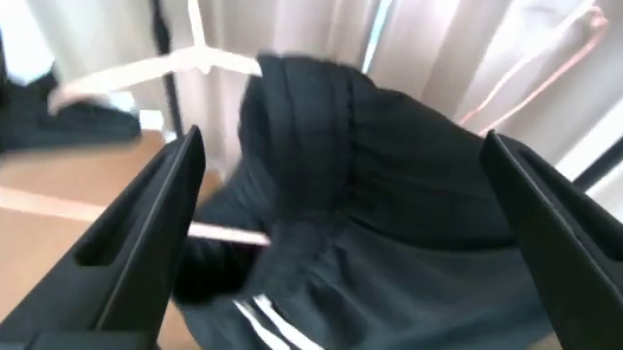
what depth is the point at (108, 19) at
roughly 120.0 cm
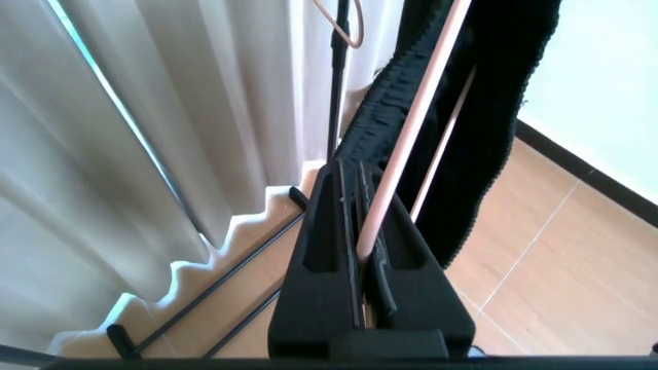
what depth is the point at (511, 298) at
roughly 116.2 cm
